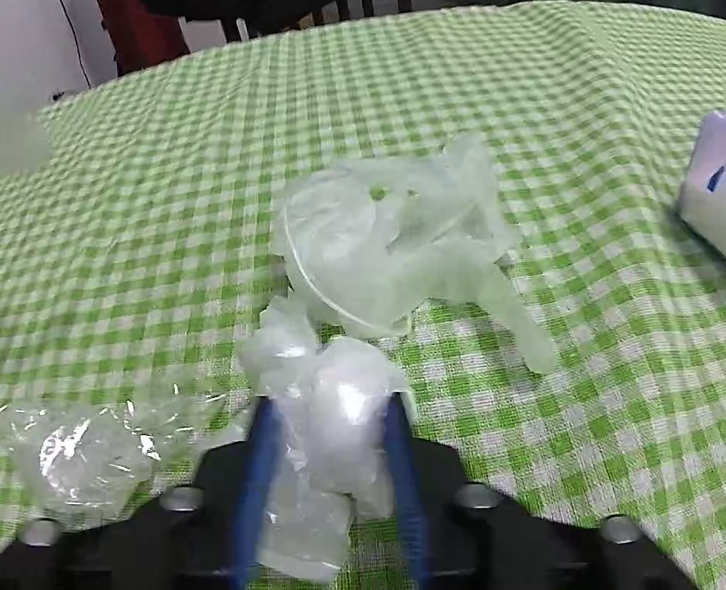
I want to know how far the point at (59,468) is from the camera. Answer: The depth is 12.3 centimeters.
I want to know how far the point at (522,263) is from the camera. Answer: The depth is 17.4 centimeters.
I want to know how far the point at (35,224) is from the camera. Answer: The depth is 24.0 centimeters.
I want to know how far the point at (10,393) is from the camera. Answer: The depth is 16.1 centimeters.
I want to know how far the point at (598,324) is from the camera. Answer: The depth is 15.2 centimeters.
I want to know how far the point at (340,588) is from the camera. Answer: The depth is 11.1 centimeters.
